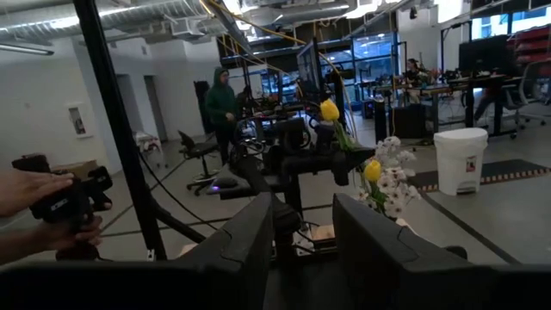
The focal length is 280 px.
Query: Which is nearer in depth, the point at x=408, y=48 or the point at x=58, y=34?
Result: the point at x=58, y=34
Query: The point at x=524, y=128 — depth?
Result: 14.4 feet
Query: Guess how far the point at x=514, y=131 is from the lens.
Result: 13.8 feet
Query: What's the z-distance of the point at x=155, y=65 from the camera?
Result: 19.3 feet
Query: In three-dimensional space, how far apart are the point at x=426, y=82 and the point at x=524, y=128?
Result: 5.4 feet
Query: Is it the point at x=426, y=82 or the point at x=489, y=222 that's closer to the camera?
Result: the point at x=489, y=222
